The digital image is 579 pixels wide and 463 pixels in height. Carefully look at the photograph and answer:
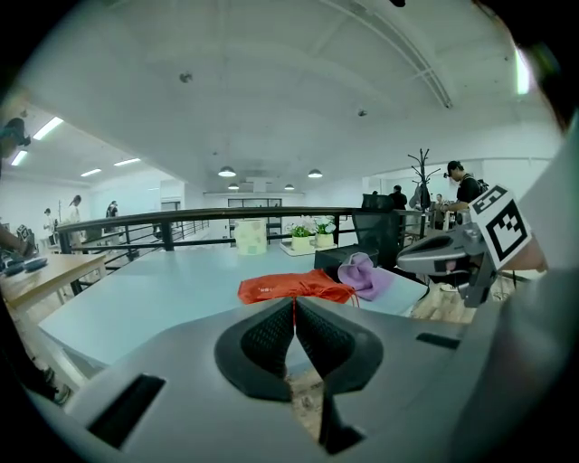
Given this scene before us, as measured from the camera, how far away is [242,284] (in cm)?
38.7

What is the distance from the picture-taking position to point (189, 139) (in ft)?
9.231

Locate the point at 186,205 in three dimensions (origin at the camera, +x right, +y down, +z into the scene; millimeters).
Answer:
(-3862, -867, 4339)

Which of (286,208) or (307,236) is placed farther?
(286,208)

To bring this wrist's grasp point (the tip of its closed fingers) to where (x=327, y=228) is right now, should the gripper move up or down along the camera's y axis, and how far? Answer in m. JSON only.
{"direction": "up", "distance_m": 0.057}

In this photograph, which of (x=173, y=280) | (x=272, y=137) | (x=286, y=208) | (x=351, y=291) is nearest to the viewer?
(x=351, y=291)

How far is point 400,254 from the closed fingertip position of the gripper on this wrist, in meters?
0.183

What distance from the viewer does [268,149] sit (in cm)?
431.3

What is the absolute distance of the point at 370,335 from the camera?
0.048 meters

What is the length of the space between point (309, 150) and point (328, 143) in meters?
0.748

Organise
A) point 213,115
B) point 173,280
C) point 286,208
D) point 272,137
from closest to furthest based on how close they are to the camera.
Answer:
point 173,280, point 286,208, point 213,115, point 272,137

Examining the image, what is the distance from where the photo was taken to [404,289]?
33.5 centimetres

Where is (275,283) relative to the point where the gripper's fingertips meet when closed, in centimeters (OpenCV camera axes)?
(-5.3, 11.0, 28.1)

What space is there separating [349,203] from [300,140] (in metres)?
2.794

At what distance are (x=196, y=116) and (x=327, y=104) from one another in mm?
3041

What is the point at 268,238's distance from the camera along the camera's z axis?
3.402 ft

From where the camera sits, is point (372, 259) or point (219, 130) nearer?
point (372, 259)

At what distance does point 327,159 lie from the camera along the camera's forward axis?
189.29 inches

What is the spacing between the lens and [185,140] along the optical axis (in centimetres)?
267.3

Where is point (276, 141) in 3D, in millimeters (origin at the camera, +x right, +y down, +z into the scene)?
(-457, -2803, 3924)

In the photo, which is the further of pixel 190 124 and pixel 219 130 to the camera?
pixel 219 130

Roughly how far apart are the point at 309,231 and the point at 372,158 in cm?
420.4

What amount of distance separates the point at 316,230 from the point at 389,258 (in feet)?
2.949

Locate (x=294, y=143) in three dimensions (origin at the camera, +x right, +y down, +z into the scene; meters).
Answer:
(0.124, -2.821, 4.062)

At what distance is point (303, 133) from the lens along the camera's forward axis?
11.728 feet

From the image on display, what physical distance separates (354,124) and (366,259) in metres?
4.165

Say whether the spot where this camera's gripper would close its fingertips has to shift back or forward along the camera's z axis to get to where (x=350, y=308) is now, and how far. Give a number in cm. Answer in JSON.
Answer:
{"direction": "back", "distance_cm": 3.3}
